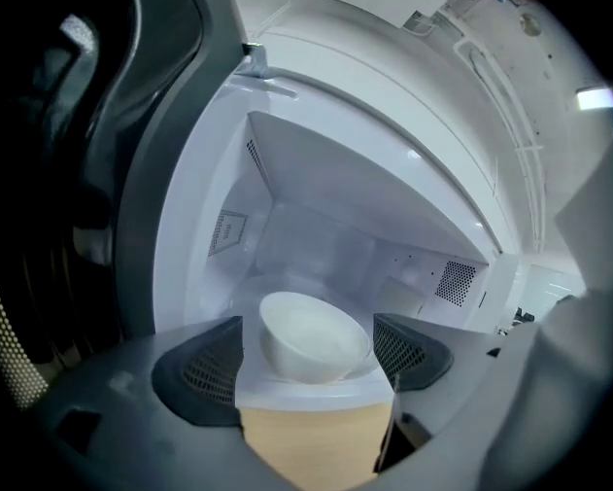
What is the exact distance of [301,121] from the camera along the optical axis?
0.198ft

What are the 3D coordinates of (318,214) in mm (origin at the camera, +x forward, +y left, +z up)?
(318, -26, 69)

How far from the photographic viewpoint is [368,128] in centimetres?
6.4

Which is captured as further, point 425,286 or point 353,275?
point 353,275

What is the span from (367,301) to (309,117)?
354mm

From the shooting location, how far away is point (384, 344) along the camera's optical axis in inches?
2.66

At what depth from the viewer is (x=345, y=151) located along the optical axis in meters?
0.072

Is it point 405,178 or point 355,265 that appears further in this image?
point 355,265

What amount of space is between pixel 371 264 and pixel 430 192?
29.3cm

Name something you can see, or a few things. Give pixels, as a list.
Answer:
- white bowl (312, 336)

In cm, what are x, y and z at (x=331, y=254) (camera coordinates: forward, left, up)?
(34.8, -6.1, -2.1)

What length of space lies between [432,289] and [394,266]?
0.100m

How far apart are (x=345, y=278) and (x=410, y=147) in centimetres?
33.1

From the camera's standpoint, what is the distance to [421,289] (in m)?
0.199

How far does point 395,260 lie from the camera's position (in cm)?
28.0

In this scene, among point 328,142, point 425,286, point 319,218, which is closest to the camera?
point 328,142

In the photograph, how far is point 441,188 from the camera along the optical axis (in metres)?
0.081

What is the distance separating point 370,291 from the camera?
322 mm
